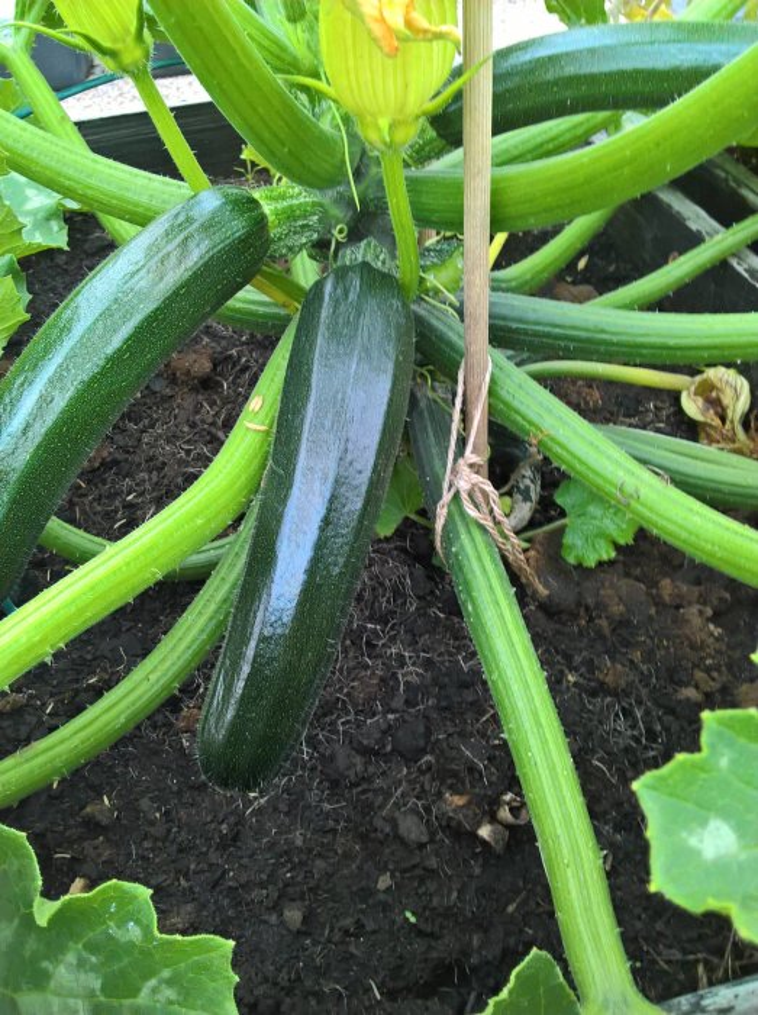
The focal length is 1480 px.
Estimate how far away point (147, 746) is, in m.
0.684
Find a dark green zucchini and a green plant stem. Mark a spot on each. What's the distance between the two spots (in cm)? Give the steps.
Dark green zucchini: pixel (312, 519), depth ≈ 54.6 cm
Green plant stem: pixel (532, 738), depth ≈ 53.3 cm
Offset in the image plane ≈ 11.2 cm
Depth offset = 54.6 - 53.3 = 1.3 cm
Straight-line distance = √(offset in the image plane² + depth offset²) = √(11.2² + 1.3²) = 11.3 cm
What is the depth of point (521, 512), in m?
0.756
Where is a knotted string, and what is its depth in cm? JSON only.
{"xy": [479, 490], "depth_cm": 59.5}
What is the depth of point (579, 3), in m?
0.702
